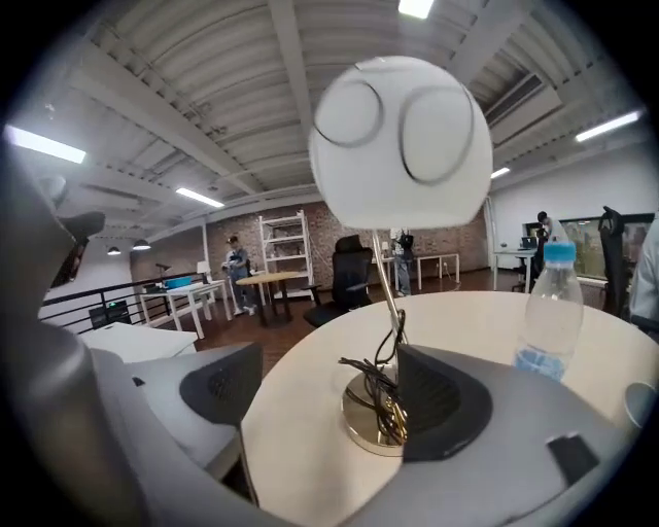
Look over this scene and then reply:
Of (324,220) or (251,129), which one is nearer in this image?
(251,129)

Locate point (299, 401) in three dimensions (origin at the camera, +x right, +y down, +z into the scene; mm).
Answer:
(-59, 246, 226)

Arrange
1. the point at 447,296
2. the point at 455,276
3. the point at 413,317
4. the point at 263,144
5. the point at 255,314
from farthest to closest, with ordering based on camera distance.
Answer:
1. the point at 455,276
2. the point at 255,314
3. the point at 263,144
4. the point at 447,296
5. the point at 413,317

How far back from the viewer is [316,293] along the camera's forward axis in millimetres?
1628

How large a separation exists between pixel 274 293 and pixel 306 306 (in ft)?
4.18

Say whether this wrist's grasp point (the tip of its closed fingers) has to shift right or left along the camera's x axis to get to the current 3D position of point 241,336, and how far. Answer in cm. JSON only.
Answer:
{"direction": "left", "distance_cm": 130.0}

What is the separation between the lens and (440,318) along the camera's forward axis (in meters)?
0.44

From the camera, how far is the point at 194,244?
3.94m

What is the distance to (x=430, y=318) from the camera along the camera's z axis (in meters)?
0.45

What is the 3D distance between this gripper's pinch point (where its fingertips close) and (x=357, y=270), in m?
1.43

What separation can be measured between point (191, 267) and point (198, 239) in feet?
3.08

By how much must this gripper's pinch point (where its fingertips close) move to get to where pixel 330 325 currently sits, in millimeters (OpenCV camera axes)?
(2, 146, 391)

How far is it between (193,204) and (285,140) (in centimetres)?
319.1

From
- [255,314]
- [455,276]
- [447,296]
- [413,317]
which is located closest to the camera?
[413,317]

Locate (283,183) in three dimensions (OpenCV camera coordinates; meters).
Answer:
(-1.261, -2.175, 3.728)

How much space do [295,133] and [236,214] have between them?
288.9 centimetres

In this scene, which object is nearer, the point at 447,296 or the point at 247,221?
the point at 447,296

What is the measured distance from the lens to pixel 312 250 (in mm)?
4031

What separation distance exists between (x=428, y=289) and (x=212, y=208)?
5896 mm

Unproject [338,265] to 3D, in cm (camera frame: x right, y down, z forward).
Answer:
(7.3, -1.0, 166.4)

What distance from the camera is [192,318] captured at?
265.3 cm

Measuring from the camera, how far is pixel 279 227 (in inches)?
155.80

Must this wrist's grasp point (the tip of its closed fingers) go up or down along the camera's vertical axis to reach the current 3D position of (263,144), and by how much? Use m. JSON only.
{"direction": "up", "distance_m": 2.167}

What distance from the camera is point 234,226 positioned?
3.98 meters

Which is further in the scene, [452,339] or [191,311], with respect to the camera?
[191,311]

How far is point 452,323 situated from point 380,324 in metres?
0.23

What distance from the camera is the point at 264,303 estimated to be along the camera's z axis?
11.224ft
